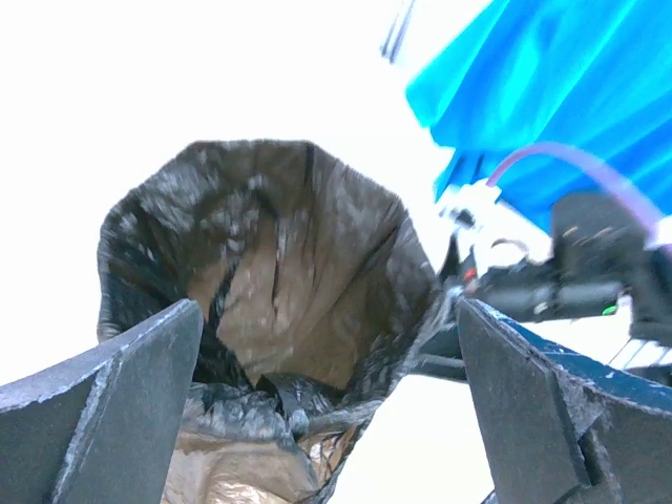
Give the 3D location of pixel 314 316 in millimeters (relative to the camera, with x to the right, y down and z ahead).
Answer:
(-21, 63, 444)

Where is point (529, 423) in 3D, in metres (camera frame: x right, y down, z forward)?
(0.041, 0.037, 0.097)

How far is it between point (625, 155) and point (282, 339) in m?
0.47

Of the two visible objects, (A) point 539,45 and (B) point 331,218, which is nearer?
(B) point 331,218

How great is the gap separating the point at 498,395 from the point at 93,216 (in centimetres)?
62.1

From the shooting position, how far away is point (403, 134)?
0.81 m

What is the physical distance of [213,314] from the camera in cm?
45.5

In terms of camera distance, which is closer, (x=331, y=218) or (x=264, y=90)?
(x=331, y=218)

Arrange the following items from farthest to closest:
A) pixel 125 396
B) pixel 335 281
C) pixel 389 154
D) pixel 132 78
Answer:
pixel 389 154
pixel 132 78
pixel 335 281
pixel 125 396

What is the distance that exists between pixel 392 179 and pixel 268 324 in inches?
16.12

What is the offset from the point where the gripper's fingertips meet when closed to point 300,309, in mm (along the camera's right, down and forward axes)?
(-33, 38, 304)

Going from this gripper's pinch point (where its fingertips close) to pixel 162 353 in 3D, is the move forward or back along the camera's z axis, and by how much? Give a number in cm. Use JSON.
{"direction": "back", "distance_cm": 3.4}

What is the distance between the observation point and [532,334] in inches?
4.44

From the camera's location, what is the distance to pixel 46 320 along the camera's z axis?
519 millimetres

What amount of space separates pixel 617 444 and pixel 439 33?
3.190 feet

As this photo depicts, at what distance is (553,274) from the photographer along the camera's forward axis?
385 millimetres

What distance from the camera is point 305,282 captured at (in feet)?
1.44

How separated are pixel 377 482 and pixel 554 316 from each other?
0.27 meters

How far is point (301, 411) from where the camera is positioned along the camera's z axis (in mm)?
249

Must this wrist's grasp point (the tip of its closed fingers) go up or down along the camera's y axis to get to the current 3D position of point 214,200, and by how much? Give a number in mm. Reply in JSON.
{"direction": "up", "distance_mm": 61}

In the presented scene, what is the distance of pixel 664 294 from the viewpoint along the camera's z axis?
363mm

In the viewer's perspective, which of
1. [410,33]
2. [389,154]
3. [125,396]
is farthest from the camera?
[410,33]

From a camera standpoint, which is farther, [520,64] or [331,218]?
[520,64]

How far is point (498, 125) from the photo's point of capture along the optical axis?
52.2 centimetres

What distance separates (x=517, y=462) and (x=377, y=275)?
272 millimetres

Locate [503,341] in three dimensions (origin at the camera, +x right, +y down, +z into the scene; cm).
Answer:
(4.1, 2.2, 11.1)

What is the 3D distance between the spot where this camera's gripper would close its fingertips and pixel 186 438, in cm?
14.1
